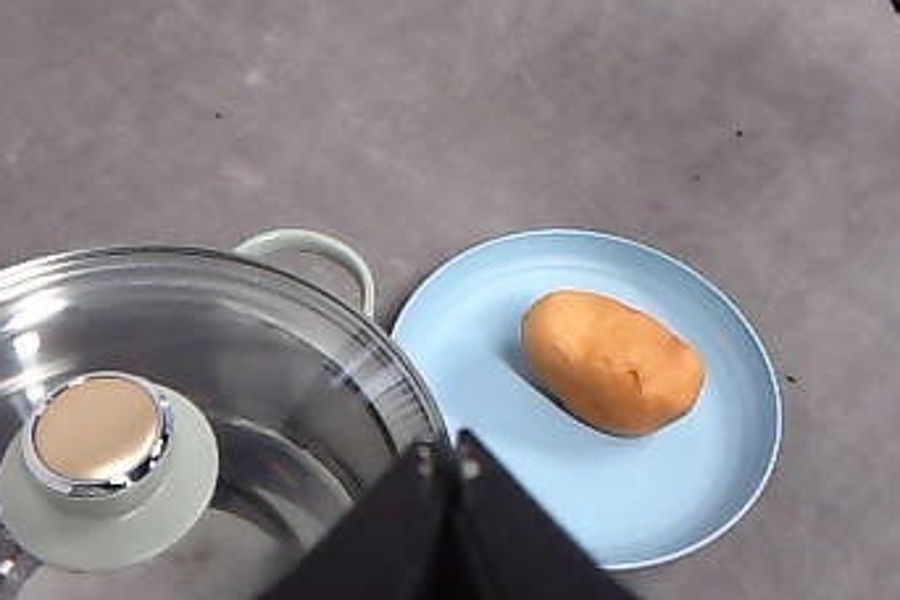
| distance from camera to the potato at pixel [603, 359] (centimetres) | 58.3 |
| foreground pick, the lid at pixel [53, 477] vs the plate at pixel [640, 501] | lid |
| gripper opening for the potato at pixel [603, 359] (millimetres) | 59 |
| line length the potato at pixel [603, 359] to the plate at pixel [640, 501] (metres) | 0.073 |
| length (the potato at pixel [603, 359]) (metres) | 0.093 |
